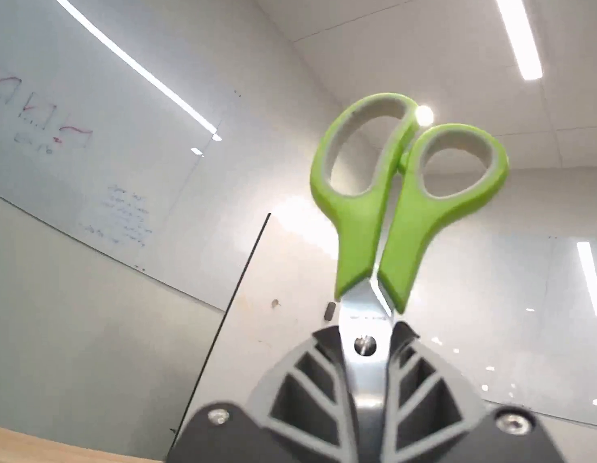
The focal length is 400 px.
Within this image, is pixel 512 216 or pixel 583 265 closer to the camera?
pixel 583 265

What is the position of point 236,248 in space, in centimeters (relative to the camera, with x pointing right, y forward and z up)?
(-39.2, 249.7, -10.1)

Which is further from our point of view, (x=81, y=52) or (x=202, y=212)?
(x=202, y=212)

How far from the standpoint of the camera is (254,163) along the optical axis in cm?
257.3

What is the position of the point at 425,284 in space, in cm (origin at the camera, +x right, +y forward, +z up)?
(98.1, 298.1, -41.1)

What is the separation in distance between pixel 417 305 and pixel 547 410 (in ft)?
3.894

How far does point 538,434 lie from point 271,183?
2.641 metres

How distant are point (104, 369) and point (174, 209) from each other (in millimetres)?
882

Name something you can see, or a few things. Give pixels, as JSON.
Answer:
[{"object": "scissors", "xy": [390, 198]}]

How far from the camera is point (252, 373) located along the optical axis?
7.359 feet

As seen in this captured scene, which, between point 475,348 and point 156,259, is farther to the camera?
point 475,348

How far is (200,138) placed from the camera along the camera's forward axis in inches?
90.61

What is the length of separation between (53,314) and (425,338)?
228.0cm

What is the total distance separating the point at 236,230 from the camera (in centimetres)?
249.3

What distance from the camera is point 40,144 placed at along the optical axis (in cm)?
173.9

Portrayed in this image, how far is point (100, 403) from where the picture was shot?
1.931m

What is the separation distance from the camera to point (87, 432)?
1.873 meters

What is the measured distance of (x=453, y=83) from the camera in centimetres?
242.2
